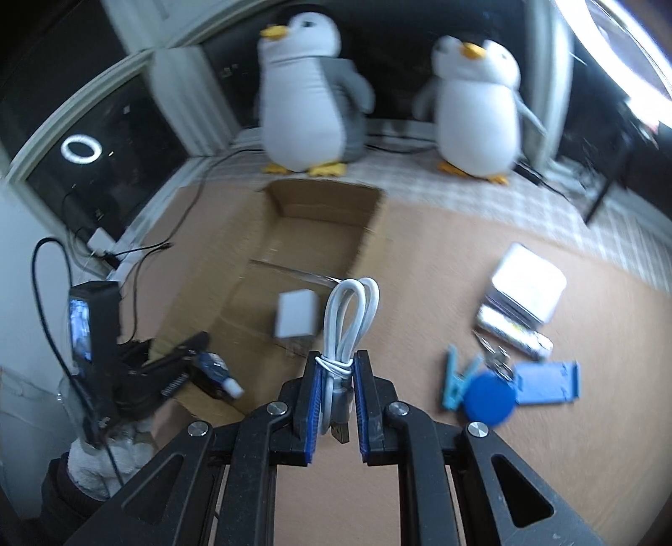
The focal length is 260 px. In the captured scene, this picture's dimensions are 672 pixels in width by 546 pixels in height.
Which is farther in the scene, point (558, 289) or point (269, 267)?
point (269, 267)

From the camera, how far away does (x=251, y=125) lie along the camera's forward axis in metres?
0.54

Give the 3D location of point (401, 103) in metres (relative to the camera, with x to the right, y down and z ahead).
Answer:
(0.113, -0.335, 0.363)

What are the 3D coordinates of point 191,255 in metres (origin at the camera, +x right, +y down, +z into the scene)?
(-0.234, -0.059, 0.367)

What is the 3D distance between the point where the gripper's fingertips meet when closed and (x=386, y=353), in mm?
108

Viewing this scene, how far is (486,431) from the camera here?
0.06 meters

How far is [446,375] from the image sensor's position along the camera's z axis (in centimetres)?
20.3

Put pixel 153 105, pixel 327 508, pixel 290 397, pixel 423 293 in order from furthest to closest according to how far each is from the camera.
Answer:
pixel 153 105
pixel 423 293
pixel 327 508
pixel 290 397

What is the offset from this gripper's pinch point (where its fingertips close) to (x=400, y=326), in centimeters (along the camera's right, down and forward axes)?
(5.8, -0.4, 10.7)

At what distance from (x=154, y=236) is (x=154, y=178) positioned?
18.4 cm

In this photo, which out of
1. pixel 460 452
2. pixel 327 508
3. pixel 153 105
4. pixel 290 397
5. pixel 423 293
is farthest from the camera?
pixel 153 105

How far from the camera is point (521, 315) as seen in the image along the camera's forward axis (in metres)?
0.20

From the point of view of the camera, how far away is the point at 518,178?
298mm

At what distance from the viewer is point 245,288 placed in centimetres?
29.8

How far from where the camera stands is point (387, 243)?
0.908 feet

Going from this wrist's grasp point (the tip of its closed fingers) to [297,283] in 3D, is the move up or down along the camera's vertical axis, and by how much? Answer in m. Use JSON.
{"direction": "up", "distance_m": 0.046}

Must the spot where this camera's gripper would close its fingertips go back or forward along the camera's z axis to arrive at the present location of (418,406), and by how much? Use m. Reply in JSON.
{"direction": "forward", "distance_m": 0.067}

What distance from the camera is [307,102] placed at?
0.29m

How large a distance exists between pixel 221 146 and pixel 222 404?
2.035 ft

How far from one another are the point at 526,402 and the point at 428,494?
0.642ft

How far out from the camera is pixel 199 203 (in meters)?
0.44

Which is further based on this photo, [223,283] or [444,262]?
[223,283]

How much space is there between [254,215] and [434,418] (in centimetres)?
29.8

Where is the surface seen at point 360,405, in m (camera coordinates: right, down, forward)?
(0.008, 0.039, 0.082)

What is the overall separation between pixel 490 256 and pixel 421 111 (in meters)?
0.22

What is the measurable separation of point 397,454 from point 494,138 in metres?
0.35

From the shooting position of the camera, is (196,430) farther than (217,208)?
No
